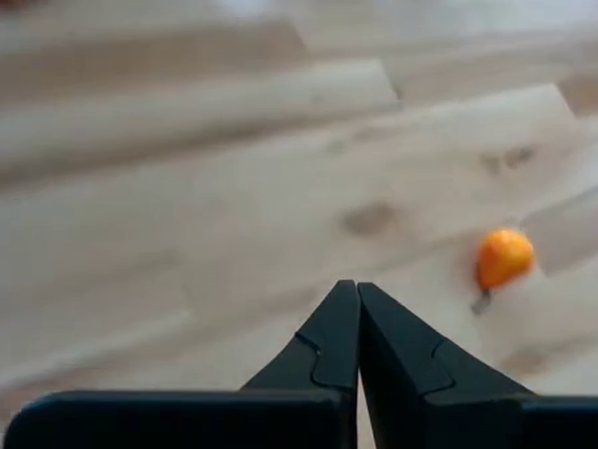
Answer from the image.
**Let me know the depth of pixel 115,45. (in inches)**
10.0 in

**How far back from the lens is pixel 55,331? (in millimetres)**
196 mm

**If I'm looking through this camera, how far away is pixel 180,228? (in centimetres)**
22.6 cm

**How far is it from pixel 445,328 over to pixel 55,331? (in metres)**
0.198 m

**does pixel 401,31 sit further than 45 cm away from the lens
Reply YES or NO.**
NO

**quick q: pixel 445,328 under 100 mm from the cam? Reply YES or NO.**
NO

